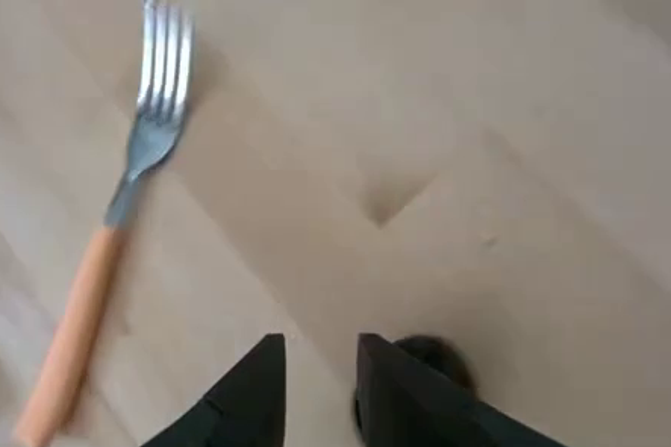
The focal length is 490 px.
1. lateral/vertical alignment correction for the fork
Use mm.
To line the gripper up with the fork, it should move 60 mm to the left and 80 mm up.
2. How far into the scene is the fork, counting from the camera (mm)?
Seen from the camera, the fork lies at a depth of 204 mm.
